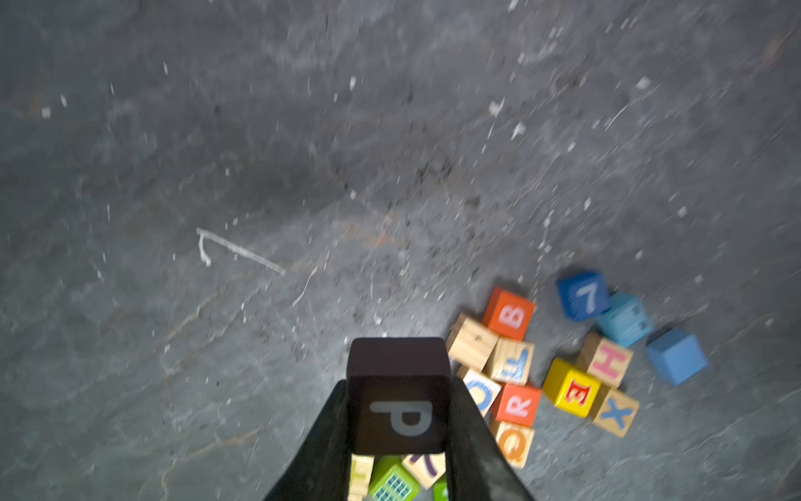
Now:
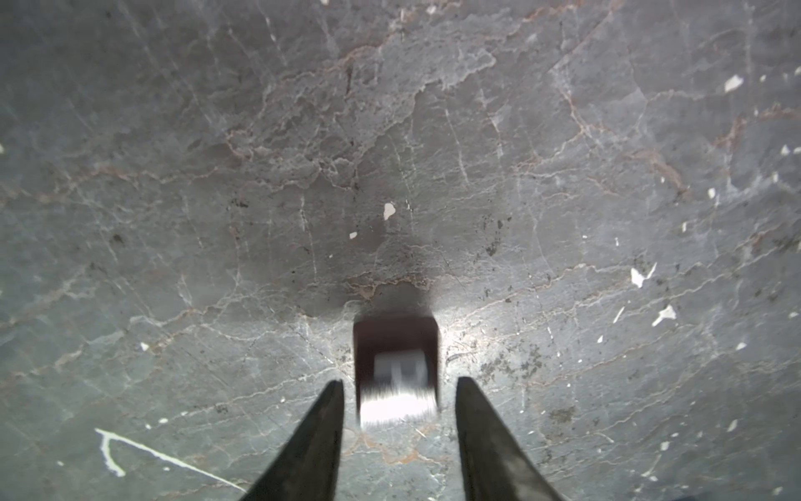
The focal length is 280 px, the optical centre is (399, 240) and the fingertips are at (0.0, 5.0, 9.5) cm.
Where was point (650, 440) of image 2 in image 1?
[536, 218]
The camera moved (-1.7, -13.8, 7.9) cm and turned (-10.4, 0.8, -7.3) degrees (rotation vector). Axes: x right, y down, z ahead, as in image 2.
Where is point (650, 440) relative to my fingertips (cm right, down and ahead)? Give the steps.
Match in image 1: (536, 218)
Lens distortion: small
With the camera's turn undone = (536, 218) rotated by (10.4, -0.8, 7.3) degrees = (540, 184)
Disparity in y = 184 − 440 = -256 px
Pixels from centre = 184 − 240 = -56 px
Depth = (focal length × move down − pixels from centre × move ahead) / disparity = (280 × (-13.8) − (-56) × 7.9) / (-256) = (-3864 − (-442.4)) / (-256) = -3421.6 / (-256) = 13.4 cm
Right of the camera ≈ 12.0 cm
Down from the camera ≈ 9.0 cm
From the fingertips = (right, down, depth) − fingertips = (12.0, 9.0, 13.4) − (0.0, 5.0, 9.5) = (12.0, 4.0, 3.9) cm
Between the fingers? no
